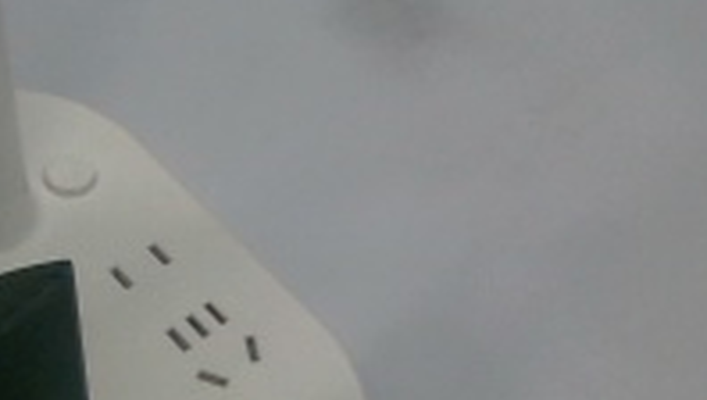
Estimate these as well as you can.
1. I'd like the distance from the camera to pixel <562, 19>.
Pixel <562, 19> has a depth from the camera of 389mm.
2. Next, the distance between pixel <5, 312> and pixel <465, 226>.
Going straight from pixel <5, 312> to pixel <465, 226> covers 229mm.
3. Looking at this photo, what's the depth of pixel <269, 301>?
The range from the camera to pixel <269, 301> is 217mm.
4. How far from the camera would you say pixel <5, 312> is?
Pixel <5, 312> sits 77mm from the camera.
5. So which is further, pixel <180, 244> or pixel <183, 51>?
Of pixel <180, 244> and pixel <183, 51>, the one farther from the camera is pixel <183, 51>.
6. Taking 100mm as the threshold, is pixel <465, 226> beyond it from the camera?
yes
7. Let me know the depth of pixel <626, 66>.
The distance from the camera to pixel <626, 66> is 378mm.
